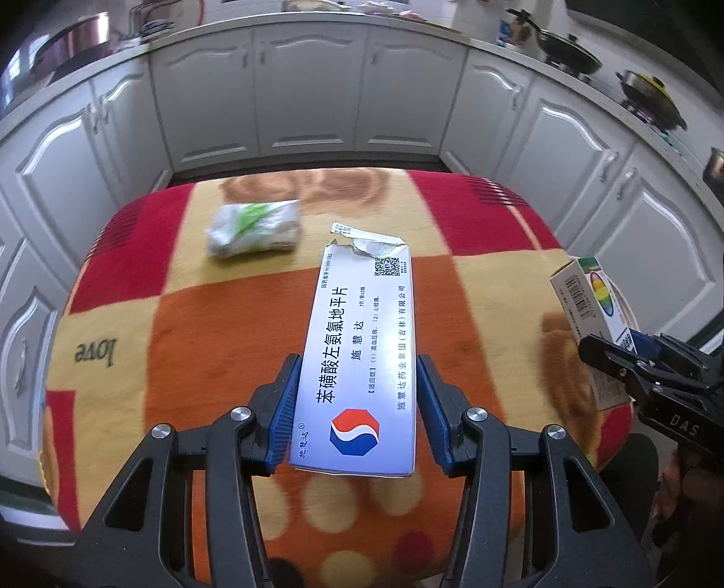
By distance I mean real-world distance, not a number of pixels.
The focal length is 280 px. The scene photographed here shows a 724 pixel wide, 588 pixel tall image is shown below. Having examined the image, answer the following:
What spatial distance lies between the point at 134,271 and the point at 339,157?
1256 millimetres

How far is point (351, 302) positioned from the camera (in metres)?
0.12

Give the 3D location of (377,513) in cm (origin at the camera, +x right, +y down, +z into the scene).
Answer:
(1.1, 12.6, 12.6)

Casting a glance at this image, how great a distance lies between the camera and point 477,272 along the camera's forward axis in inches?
9.42

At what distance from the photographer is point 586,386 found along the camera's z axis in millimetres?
182

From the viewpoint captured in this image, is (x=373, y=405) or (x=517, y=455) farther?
(x=373, y=405)

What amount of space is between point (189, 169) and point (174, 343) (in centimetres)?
130.8

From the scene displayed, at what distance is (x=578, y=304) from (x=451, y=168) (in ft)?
4.33

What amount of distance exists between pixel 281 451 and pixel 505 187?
423 mm

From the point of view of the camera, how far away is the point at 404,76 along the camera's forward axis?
0.94 metres

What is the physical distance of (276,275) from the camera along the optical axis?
215 mm

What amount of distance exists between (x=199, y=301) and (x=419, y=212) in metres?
0.23

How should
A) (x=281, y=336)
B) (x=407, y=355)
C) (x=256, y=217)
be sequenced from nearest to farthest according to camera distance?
(x=407, y=355)
(x=281, y=336)
(x=256, y=217)

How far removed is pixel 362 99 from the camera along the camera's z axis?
102.0 cm

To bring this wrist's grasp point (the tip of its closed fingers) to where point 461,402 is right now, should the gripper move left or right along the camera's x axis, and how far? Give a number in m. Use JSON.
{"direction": "right", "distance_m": 0.034}

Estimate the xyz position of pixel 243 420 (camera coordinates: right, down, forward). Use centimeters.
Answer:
(-3.3, 3.6, 7.0)

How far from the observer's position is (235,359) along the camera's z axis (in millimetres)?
173

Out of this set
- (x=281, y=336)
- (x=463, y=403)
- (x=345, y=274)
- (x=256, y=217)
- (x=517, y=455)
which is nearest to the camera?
(x=517, y=455)

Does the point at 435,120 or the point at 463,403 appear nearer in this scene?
the point at 463,403

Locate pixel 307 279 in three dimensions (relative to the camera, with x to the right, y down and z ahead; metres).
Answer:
(-0.040, -0.013, 0.215)

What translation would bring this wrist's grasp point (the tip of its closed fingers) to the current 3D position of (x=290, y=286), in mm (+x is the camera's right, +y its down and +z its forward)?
(-52, -43, 80)

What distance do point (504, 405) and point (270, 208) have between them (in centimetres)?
24.5

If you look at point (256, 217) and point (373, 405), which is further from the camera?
point (256, 217)

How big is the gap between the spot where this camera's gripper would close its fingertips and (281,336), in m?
0.08

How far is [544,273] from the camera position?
25.3 centimetres

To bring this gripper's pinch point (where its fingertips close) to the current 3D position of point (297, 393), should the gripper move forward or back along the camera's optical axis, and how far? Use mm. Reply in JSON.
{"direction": "back", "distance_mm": 31}

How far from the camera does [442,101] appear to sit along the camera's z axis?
3.497 ft
